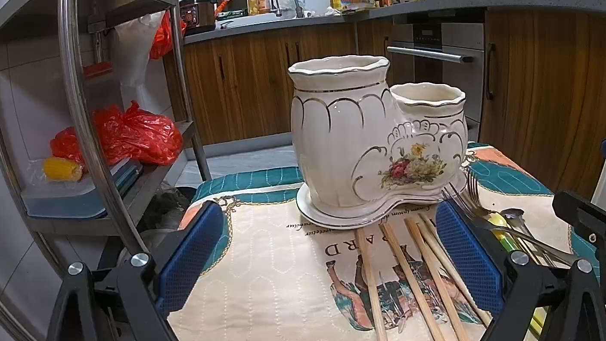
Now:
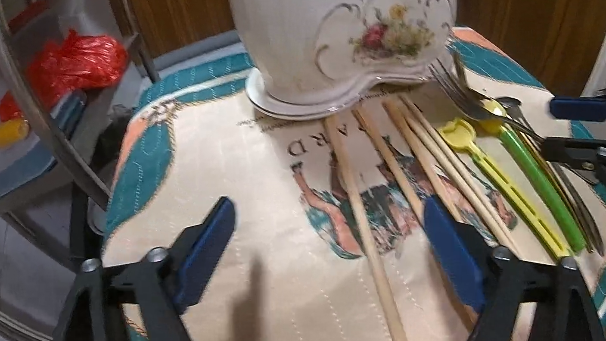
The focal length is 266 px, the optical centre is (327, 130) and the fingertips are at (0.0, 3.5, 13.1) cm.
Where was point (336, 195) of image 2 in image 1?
[358, 286]
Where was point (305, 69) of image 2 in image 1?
[344, 192]
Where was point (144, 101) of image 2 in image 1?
[206, 191]
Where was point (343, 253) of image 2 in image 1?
[357, 326]
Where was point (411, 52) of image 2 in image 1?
[428, 179]
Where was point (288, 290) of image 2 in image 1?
out of view
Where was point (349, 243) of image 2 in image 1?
[364, 320]
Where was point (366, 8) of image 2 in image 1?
[392, 149]
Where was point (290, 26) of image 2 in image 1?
[336, 162]
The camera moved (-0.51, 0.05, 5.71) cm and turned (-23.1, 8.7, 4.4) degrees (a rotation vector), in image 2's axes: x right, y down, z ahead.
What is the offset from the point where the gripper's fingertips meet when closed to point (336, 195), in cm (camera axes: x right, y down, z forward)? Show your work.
Same point in image 1: (358, 286)
Lens distortion: too large to triangulate
Estimated depth ≈ 15.5 cm
Right of the camera = (x - centre x) * depth / focal length = (336 - 327) * 15.5 / 266 = 0.5 cm
Down from the camera = (y - centre y) * depth / focal length = (195 - 130) * 15.5 / 266 = 3.8 cm
Offset = (right, down, depth) - fingertips = (0.5, 3.8, 15.5) - (0.0, 3.5, 13.1) = (0.5, 0.3, 2.4) cm
Is that point where the fingertips would close? no
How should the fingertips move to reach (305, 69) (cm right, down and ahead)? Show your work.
Same point in image 1: (344, 192)
Lens distortion: too large to triangulate
Estimated depth ≈ 16.0 cm
Right of the camera = (x - centre x) * depth / focal length = (305 - 327) * 16.0 / 266 = -1.3 cm
Down from the camera = (y - centre y) * depth / focal length = (69 - 130) * 16.0 / 266 = -3.7 cm
Offset = (right, down, depth) - fingertips = (-1.3, -3.7, 16.0) - (0.0, 3.5, 13.1) = (-1.3, -7.2, 2.9) cm
Is that point where the fingertips would close? no
